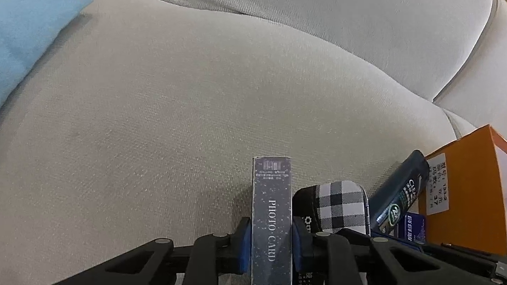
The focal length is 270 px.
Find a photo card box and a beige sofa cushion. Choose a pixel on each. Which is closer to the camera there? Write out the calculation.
Photo card box: pixel (271, 225), depth ~ 13.1 cm
Beige sofa cushion: pixel (166, 100), depth ~ 21.2 cm
Compare the depths: 13.1 < 21.2
Answer: photo card box
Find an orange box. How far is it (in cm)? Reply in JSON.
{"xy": [482, 193], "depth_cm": 19.2}
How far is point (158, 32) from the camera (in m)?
0.237
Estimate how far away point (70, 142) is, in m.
0.168
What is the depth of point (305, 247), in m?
0.105
